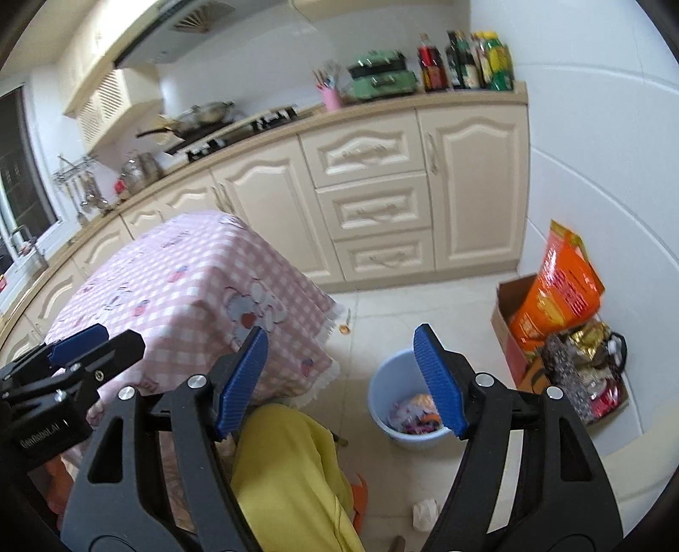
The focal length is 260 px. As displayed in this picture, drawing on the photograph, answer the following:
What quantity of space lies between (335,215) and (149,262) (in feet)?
2.37

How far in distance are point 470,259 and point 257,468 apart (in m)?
1.05

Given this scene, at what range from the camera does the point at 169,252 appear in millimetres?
354

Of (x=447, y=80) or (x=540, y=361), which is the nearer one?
(x=540, y=361)

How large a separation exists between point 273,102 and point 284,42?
36.5 cm

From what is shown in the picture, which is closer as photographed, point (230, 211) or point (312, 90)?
point (230, 211)

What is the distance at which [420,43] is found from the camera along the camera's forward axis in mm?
928

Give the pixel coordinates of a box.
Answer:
(507, 314)

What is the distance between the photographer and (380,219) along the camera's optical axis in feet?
3.19

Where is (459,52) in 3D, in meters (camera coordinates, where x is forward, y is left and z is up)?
(0.681, -0.450, 0.793)

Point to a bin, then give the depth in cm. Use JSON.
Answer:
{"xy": [397, 384], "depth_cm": 66.0}

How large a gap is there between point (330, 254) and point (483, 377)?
103.7 cm

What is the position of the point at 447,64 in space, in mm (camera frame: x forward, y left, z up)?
(843, -465, 865)

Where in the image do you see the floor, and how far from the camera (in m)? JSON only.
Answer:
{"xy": [429, 309], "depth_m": 1.027}

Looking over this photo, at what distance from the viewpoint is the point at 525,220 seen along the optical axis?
86.5 cm

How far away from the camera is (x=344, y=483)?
34.6cm

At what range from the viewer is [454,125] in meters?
0.71

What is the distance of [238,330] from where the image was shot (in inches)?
11.34

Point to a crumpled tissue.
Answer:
(425, 514)

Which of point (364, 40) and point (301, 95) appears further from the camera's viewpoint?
point (301, 95)

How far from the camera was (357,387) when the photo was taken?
83.4 cm
